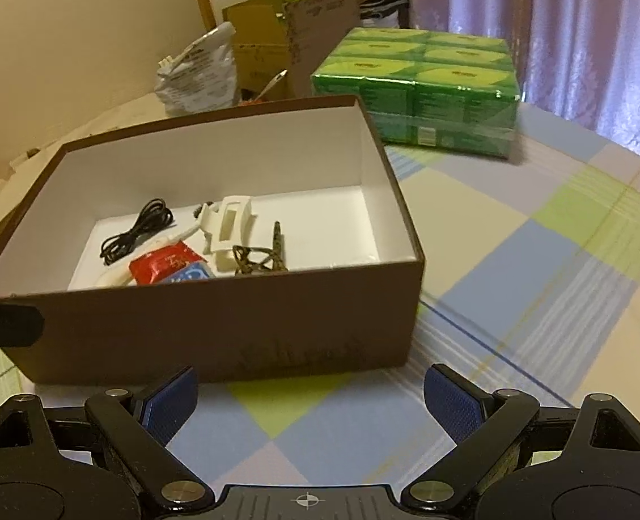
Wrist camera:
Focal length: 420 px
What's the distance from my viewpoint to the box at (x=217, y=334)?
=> 27.0 cm.
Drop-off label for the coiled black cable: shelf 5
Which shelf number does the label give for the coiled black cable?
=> Shelf 5
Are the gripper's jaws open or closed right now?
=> Open
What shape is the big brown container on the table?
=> Rectangular
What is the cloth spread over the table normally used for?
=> It is used to cover and protect a table.
